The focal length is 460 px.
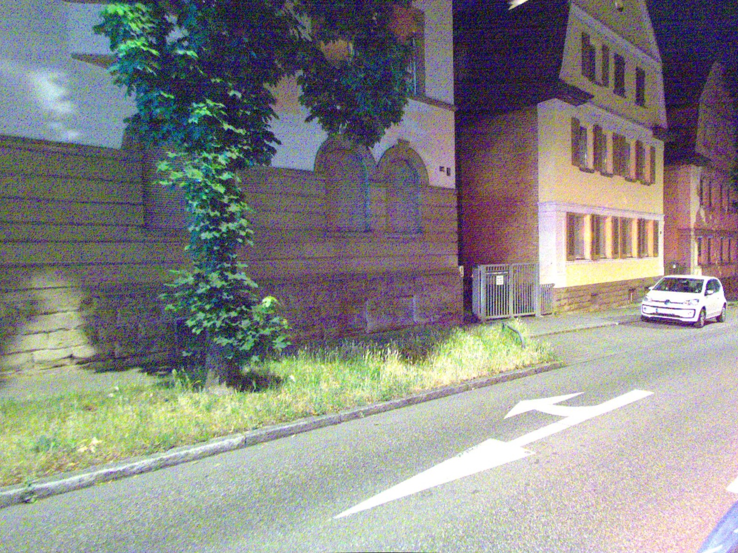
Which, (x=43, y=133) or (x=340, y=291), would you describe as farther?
(x=340, y=291)

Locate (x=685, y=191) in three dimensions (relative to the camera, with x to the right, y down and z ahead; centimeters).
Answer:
(1612, -415, 2269)

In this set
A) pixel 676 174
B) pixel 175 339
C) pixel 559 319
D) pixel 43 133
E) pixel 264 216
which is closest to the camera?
pixel 43 133

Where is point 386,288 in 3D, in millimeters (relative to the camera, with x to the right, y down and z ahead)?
(381, 251, 9899)

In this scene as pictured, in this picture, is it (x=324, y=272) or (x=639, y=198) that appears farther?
(x=639, y=198)

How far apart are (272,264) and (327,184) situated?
201 cm

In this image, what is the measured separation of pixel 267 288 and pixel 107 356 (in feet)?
8.50

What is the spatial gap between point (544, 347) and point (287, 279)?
4728mm

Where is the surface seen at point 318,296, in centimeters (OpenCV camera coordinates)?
(-95, 37, 888)

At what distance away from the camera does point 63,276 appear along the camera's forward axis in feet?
21.0

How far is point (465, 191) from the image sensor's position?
17.2 metres

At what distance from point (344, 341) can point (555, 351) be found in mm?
4007

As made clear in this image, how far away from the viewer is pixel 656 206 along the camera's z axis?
19.3m

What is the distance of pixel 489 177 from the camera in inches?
644

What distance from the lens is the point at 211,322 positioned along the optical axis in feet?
15.9

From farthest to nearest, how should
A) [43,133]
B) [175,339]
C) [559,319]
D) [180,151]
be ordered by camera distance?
[559,319] > [175,339] > [43,133] > [180,151]

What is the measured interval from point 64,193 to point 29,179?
405mm

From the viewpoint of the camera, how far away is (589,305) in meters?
15.7

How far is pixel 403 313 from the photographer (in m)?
10.4

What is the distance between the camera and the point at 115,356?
6817 mm

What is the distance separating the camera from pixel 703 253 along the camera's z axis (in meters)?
23.8

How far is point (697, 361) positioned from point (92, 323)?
971 centimetres

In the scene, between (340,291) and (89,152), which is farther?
(340,291)
